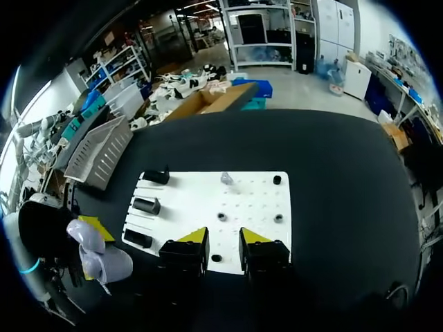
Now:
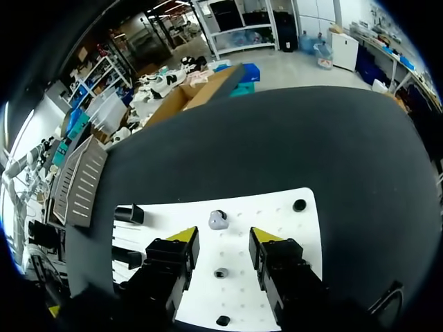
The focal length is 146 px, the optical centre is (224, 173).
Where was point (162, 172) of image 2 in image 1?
[187, 152]
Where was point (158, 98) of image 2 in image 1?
[179, 98]
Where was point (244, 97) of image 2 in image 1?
[255, 112]
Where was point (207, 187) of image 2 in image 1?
[219, 165]
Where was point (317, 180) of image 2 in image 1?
[292, 170]
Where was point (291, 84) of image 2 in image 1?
[300, 105]
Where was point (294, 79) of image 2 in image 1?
[304, 101]
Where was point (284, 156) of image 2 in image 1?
[272, 153]
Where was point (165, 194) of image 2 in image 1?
[188, 166]
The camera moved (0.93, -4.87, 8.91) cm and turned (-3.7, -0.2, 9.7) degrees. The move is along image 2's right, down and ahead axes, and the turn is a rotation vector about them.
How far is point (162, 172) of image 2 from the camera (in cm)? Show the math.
Match in image 1: (187, 152)
Lens distortion: too large to triangulate
Depth by eye ≈ 21.2 cm
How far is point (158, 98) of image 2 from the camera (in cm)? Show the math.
Match in image 1: (179, 98)
Lens distortion: too large to triangulate
Depth by eye ≈ 65.2 cm
